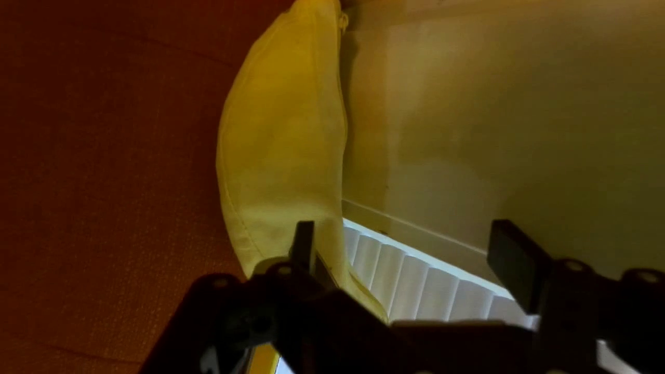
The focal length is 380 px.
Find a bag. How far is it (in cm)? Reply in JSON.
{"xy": [283, 135], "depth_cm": 19.5}
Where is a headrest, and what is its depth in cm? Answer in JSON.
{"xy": [115, 156], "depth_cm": 22.1}
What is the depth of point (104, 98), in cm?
22.1
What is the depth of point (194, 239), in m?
0.228
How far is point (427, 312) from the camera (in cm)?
27.7
